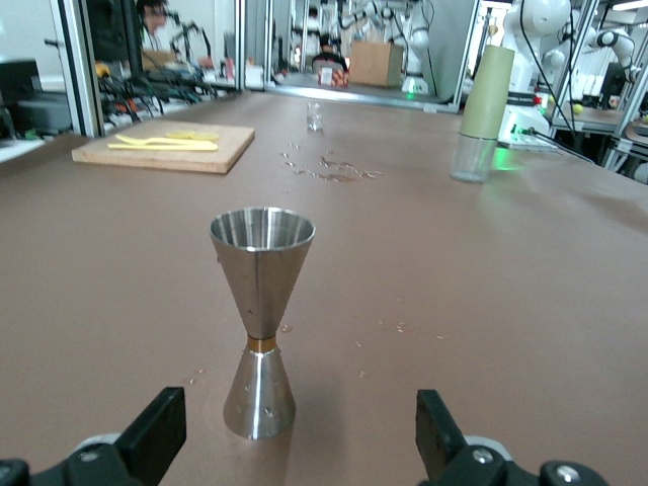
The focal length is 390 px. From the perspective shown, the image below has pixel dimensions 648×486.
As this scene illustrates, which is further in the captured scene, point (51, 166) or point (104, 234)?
point (51, 166)

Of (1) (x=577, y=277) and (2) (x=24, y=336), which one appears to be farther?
(1) (x=577, y=277)

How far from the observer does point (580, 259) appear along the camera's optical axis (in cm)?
46.8

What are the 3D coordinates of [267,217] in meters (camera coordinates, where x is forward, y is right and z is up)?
(0.194, -0.030, 0.015)

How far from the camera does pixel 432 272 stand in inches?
15.82

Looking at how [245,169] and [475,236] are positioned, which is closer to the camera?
[475,236]

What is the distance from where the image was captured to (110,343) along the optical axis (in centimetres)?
26.3

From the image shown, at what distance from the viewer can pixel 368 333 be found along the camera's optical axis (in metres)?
0.30

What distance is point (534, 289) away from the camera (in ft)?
1.28

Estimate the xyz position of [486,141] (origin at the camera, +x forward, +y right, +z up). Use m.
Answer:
(0.712, 0.290, 0.193)

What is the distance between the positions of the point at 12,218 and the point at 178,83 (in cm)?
131.1

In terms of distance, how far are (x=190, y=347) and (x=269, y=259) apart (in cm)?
14.0

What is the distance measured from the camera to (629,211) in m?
0.68

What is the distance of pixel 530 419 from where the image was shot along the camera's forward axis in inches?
9.45

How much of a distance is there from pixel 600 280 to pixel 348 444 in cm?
36.2

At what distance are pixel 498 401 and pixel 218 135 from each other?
2.363 feet

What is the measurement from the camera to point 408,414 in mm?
235

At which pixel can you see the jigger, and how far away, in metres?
[261,315], 0.186 metres
